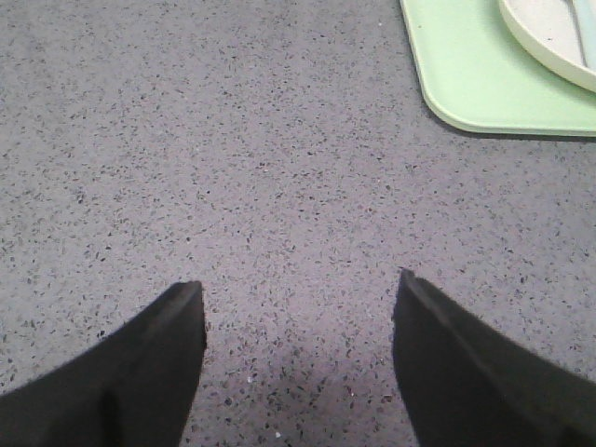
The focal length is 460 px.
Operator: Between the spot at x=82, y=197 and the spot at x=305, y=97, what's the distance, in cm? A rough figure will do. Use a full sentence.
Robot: The distance of the spot at x=82, y=197 from the spot at x=305, y=97 is about 16cm.
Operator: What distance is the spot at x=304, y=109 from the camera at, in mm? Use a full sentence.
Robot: Seen from the camera, the spot at x=304, y=109 lies at a depth of 309mm.
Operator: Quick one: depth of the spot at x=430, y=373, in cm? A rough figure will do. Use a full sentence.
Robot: The range from the camera to the spot at x=430, y=373 is 10cm.
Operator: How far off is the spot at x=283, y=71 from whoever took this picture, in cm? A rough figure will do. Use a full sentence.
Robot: The spot at x=283, y=71 has a depth from the camera of 33cm.
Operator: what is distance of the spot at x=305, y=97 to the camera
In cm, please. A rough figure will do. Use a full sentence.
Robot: From where the picture was taken, the spot at x=305, y=97 is about 31cm away.
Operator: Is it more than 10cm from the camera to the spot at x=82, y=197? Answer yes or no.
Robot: yes
